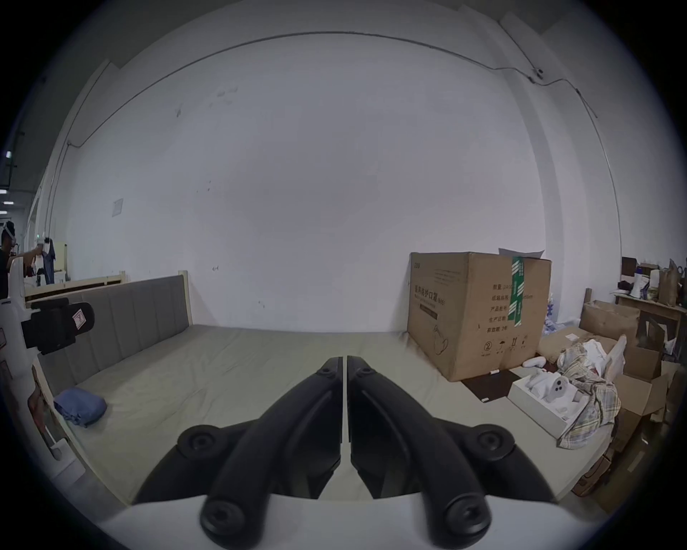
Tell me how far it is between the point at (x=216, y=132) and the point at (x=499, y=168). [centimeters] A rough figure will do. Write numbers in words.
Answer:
two hundred twenty centimetres
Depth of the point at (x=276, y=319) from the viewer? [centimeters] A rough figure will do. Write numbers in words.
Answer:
one hundred twenty-two centimetres
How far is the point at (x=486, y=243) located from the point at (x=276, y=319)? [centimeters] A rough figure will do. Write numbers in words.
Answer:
one hundred fifty-three centimetres
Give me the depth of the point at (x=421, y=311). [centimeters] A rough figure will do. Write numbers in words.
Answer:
one hundred two centimetres
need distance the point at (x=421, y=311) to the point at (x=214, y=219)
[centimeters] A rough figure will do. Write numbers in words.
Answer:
one hundred thirty-nine centimetres
